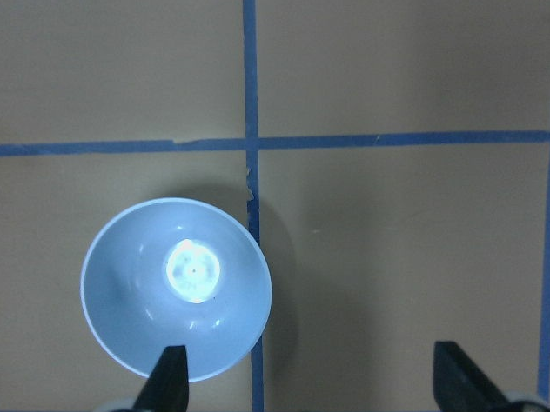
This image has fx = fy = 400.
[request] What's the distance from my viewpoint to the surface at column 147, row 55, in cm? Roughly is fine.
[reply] 32 cm, roughly.
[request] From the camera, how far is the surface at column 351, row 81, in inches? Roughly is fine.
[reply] I'd estimate 13 in.
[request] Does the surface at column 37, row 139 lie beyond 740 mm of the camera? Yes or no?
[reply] No
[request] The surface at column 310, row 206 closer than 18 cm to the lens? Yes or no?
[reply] No
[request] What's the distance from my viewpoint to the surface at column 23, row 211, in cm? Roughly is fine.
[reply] Around 34 cm.
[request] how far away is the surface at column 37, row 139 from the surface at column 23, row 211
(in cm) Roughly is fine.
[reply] Somewhere around 6 cm.
